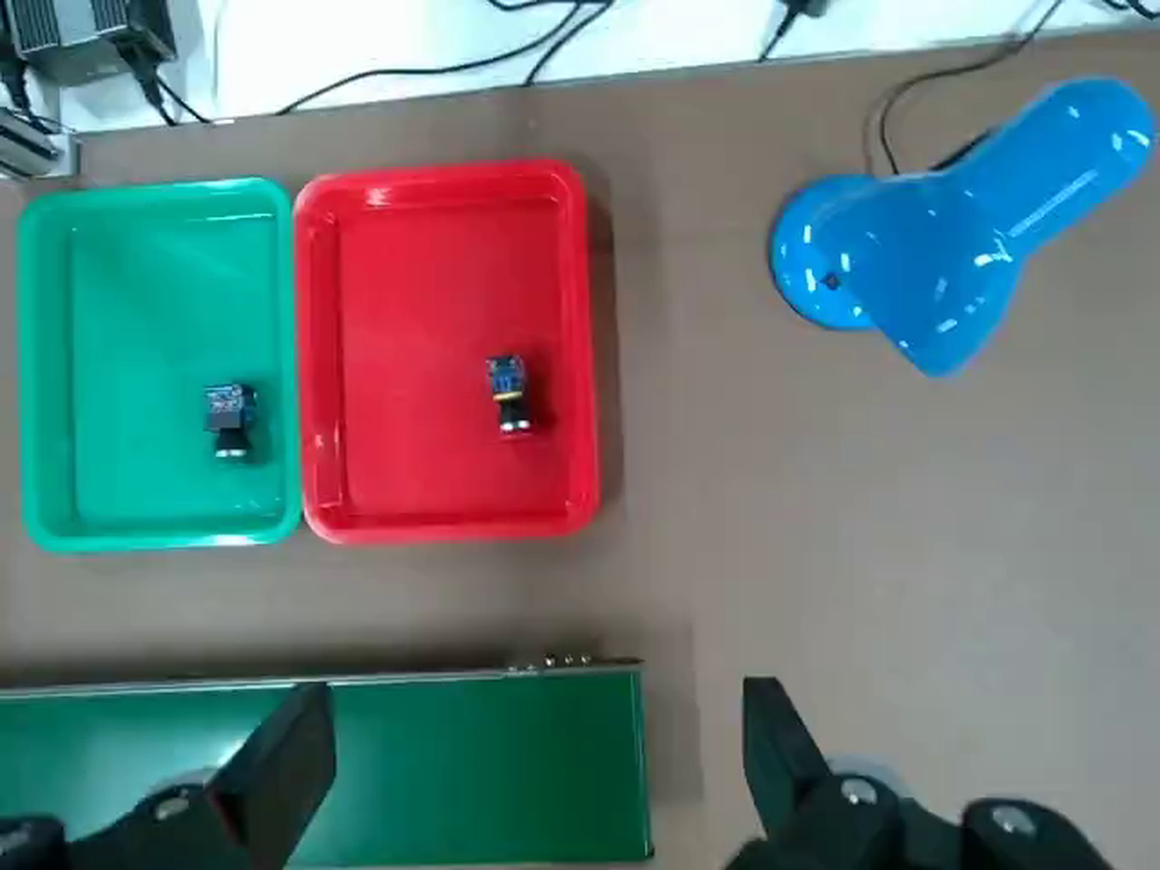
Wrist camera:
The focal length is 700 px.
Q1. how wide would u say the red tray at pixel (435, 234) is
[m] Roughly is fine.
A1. About 0.26 metres, judging by the image.

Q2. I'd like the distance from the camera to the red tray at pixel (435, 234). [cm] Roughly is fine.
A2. 65 centimetres.

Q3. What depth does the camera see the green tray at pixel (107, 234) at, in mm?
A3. Around 669 millimetres.

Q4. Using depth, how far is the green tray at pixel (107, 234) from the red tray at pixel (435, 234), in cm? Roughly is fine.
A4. 32 centimetres or so.

